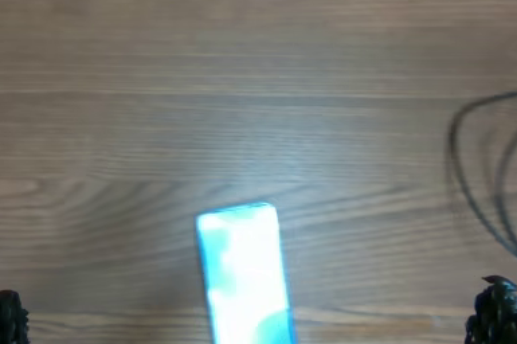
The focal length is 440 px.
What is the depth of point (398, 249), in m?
0.444
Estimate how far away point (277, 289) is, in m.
0.416
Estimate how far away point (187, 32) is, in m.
0.462
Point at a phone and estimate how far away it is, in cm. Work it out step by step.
Position in the image: (238, 229)
Edge pixels: (208, 298), (286, 287)
Apparent size = √((286 - 208)² + (298 - 287)²) = 79 px
Actual size ≈ 7.5 cm
Distance = focal length · actual size / apparent size = 440 · 7.5 / 79 = 41.8 cm
